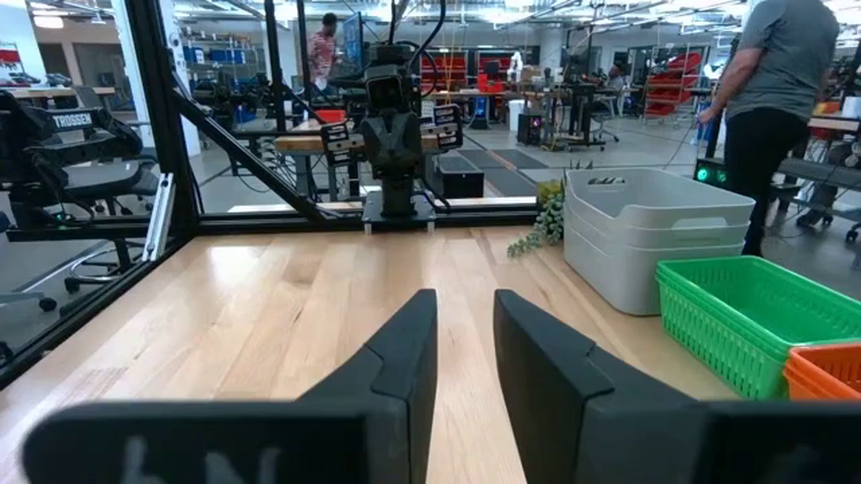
> What's the remaining forward stroke to the orange basket near (814,387) in centimetres? Digits only.
13.2
> Horizontal and vertical move so the jaws point at the orange basket near (814,387) in centimetres?
right: 23.6; down: 12.9
